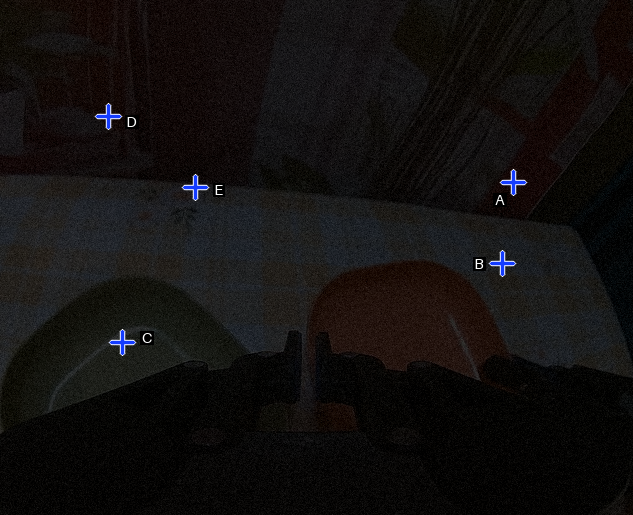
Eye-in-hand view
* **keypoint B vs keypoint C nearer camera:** keypoint C
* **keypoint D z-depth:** 26 cm
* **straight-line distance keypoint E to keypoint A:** 37 cm
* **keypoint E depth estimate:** 27 cm
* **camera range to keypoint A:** 36 cm
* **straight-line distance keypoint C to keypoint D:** 24 cm
